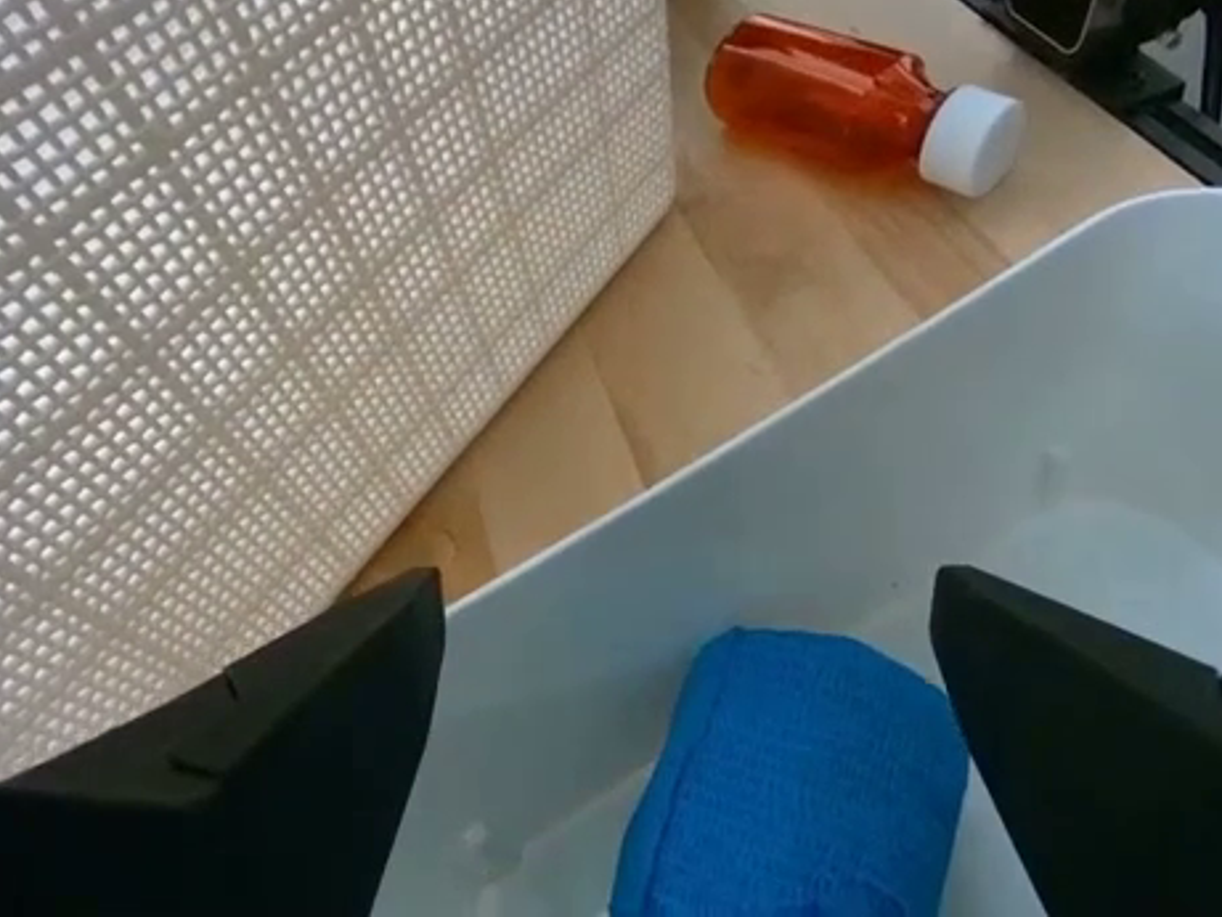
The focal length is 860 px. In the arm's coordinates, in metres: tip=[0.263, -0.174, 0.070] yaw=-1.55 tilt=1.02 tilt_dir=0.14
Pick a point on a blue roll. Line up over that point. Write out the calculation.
Blue roll: pixel (791, 775)
Spot straight below the gripper: (723, 718)
Gap right in the picture ≈ 0.010 m
Gap up in the picture ≈ -0.010 m
Picture right, in the arm's axes = (cos(yaw), sin(yaw)) = (cos(-1.55), sin(-1.55)) = (0.021, -1.000)
Picture up, in the arm's axes = (-sin(yaw), cos(yaw)) = (1.000, 0.021)
Move = gap right × picture right + gap up × picture up = 0.010 × (0.021, -1.000) + (-0.010) × (1.000, 0.021) = (-0.010, -0.010) m
New position = tip + move = (0.263, -0.174) + (-0.010, -0.010) = (0.253, -0.184) m
Distance to move = √((-0.010)² + (-0.010)²) = 0.014 m
Lined up already (within 0.02 m)? 0.014 < 0.02, so yes
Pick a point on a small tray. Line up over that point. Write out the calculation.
Small tray: pixel (1138, 467)
Spot straight below the gripper: (723, 718)
Gap right in the picture ≈ 0.093 m
Gap up in the picture ≈ 0.059 m
Picture right, in the arm's axes = (cos(yaw), sin(yaw)) = (cos(-1.55), sin(-1.55)) = (0.021, -1.000)
Picture up, in the arm's axes = (-sin(yaw), cos(yaw)) = (1.000, 0.021)
Move = gap right × picture right + gap up × picture up = 0.093 × (0.021, -1.000) + 0.059 × (1.000, 0.021) = (0.061, -0.092) m
New position = tip + move = (0.263, -0.174) + (0.061, -0.092) = (0.324, -0.266) m
Distance to move = √(0.061² + (-0.092)²) = 0.110 m
Lined up already (within 0.02 m)? 0.110 ≥ 0.02, so no
